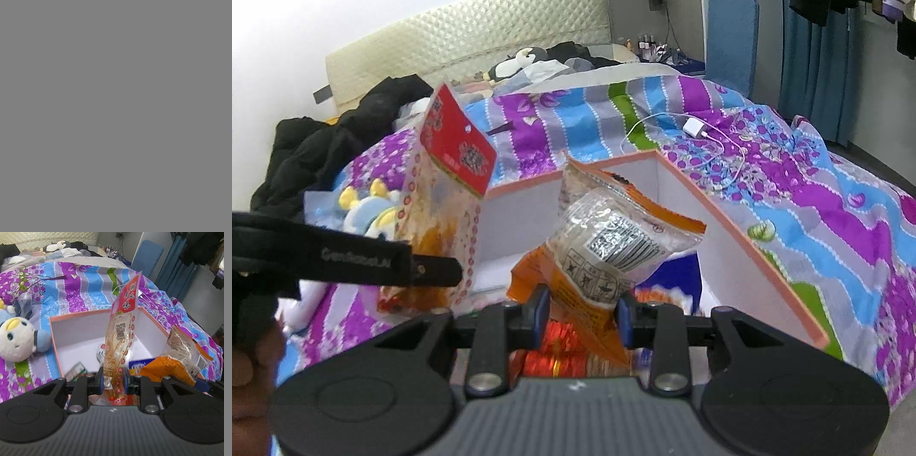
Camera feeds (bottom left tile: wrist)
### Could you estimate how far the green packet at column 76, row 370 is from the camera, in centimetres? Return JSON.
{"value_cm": 31.5}

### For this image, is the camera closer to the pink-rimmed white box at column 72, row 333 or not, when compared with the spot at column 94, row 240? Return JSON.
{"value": true}

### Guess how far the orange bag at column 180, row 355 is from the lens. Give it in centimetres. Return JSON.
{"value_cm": 17.2}

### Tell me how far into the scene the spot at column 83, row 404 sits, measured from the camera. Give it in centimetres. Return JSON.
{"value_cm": 6.5}

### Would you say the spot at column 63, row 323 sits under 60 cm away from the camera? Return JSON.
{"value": true}

